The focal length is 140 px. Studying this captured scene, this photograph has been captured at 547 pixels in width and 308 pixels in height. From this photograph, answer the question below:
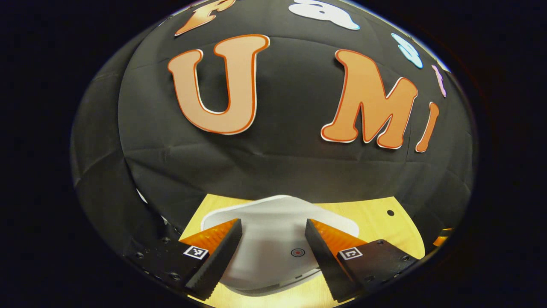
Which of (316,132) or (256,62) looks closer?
(256,62)

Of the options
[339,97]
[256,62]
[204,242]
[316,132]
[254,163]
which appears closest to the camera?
[204,242]

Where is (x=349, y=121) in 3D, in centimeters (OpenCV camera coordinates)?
(21.3, -11.3, 32.4)

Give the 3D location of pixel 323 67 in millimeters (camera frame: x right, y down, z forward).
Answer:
(126, -250, 250)

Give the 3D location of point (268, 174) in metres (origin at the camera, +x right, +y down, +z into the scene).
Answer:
(-0.014, 0.067, 0.475)

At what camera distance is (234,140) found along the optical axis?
394 millimetres

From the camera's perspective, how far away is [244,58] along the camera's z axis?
0.755 feet

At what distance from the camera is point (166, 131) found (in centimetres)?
35.9

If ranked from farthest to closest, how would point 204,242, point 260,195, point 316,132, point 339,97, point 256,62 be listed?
1. point 260,195
2. point 316,132
3. point 339,97
4. point 256,62
5. point 204,242

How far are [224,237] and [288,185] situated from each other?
424 millimetres

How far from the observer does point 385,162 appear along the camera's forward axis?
16.25 inches

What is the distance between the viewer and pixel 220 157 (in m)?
0.46

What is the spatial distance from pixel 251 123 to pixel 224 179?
318 millimetres

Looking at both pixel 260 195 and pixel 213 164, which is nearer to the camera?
pixel 213 164

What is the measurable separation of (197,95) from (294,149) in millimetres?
331

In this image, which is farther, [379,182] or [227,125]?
[379,182]

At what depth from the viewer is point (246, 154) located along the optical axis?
42.6 cm

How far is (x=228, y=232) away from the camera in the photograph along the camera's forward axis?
109 millimetres

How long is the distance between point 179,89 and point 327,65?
1.360 ft

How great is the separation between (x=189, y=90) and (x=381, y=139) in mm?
618

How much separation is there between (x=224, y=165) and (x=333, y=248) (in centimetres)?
46.4

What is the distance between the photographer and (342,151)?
15.36 inches

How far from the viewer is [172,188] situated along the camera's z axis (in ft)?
1.71
